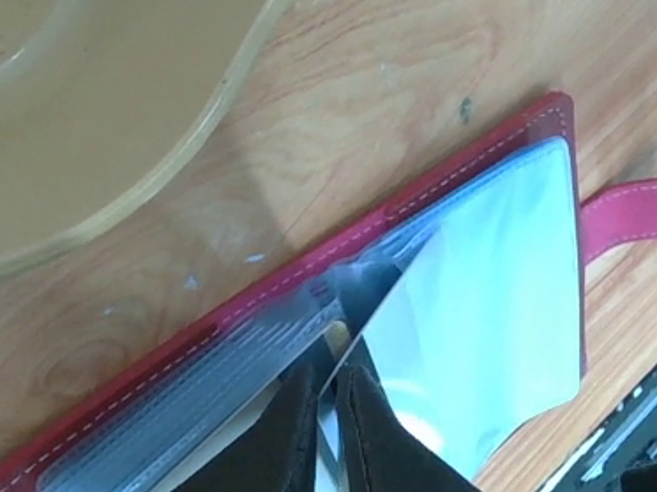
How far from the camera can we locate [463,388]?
0.20 meters

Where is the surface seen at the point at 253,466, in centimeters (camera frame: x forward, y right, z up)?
(9.0, -0.9, -2.6)

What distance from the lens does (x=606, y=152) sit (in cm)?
21.2

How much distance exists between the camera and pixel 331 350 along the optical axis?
6.55 inches

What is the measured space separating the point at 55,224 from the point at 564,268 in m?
0.16

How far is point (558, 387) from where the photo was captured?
0.23 meters

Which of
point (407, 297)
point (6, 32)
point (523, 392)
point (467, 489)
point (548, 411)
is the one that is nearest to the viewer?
point (467, 489)

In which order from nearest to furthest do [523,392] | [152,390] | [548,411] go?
[152,390], [523,392], [548,411]

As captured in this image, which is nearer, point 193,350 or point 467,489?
point 467,489

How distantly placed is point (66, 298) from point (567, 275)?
134mm

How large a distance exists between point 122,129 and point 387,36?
7.6 cm

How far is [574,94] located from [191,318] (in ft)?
0.37

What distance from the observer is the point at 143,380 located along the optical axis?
0.15m

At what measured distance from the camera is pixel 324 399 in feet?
0.51

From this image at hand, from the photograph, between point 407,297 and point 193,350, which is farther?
point 407,297

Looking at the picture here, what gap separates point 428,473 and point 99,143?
55 mm

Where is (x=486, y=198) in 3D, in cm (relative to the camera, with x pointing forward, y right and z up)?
(18.0, 3.7, 1.1)

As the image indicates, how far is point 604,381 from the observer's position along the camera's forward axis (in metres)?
0.27

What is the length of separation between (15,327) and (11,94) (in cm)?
4.0

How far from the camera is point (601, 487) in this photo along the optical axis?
0.30m

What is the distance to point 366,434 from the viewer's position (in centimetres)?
10.2

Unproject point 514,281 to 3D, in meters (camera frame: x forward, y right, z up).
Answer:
(0.195, 0.048, -0.009)

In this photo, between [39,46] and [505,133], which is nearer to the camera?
[39,46]
